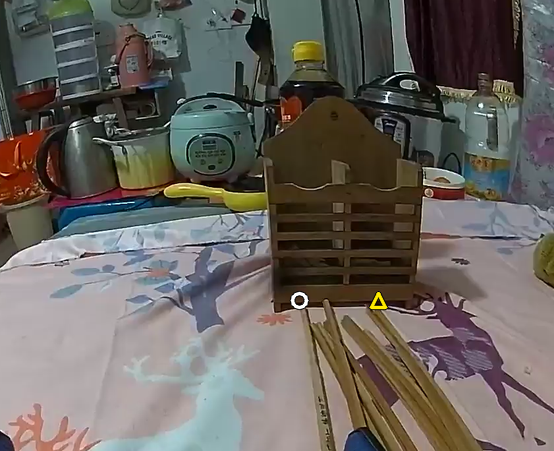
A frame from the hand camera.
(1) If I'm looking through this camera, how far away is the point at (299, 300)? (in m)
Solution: 0.376
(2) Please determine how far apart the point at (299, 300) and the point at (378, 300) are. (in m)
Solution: 0.078
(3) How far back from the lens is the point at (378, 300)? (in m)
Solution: 0.381
